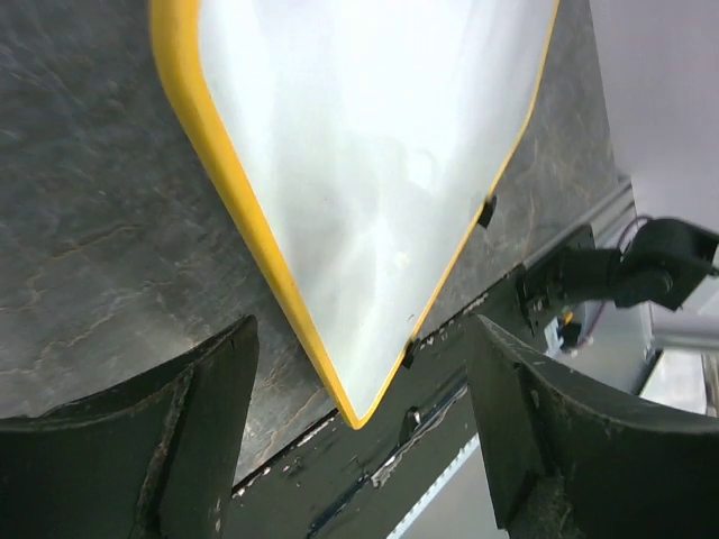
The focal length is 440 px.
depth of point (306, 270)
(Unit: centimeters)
Looks like 14.9 centimeters.

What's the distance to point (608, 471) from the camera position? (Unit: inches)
It's 2.4 inches away.

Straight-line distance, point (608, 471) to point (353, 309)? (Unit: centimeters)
Around 14.8 centimeters.

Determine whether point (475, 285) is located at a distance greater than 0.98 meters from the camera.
No

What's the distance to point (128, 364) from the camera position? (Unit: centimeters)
Maybe 22.2 centimeters.

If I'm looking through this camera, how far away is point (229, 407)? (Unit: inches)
Estimated at 4.6 inches.

